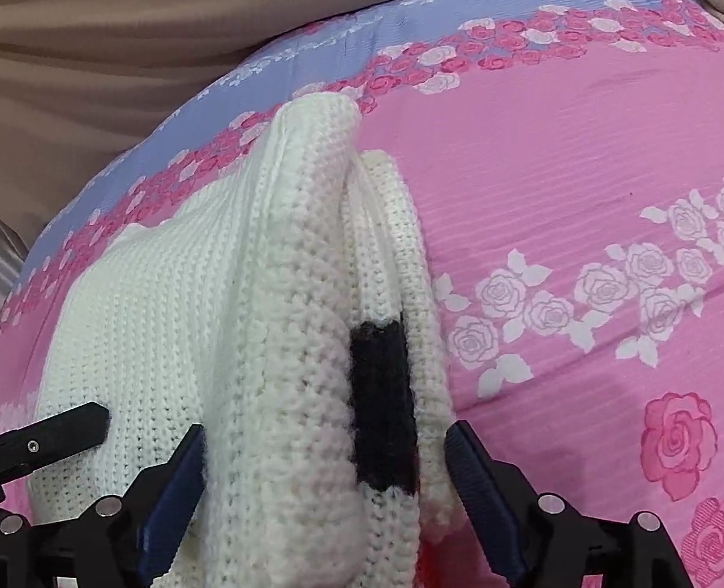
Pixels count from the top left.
depth reading for the surface at 276,38 (cm) ... 51.0
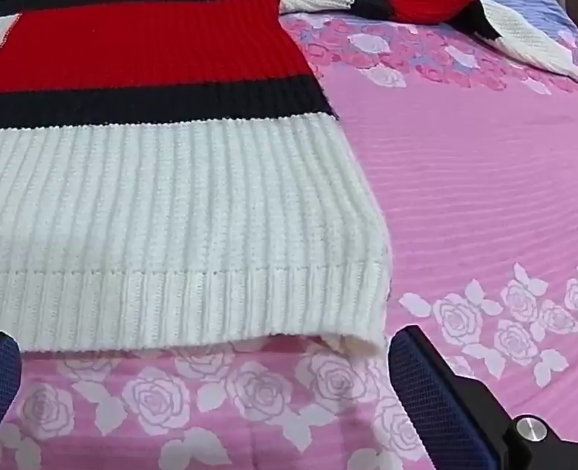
depth reading for the surface at 119,142 (cm) ... 20.7
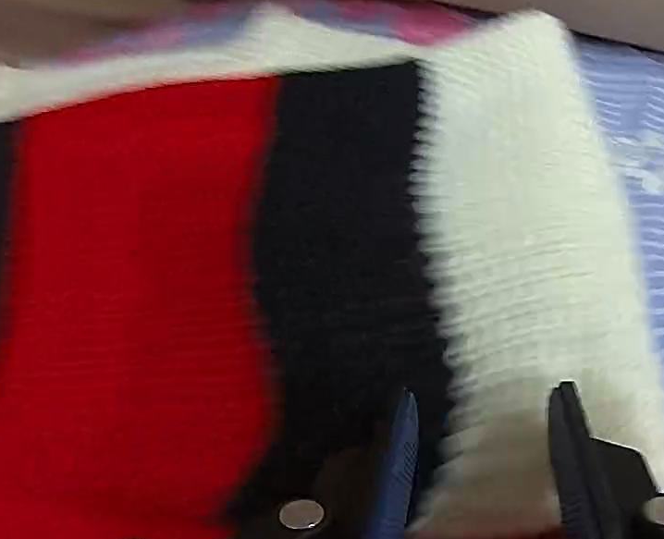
depth reading for the surface at 158,326 (cm) ... 17.8
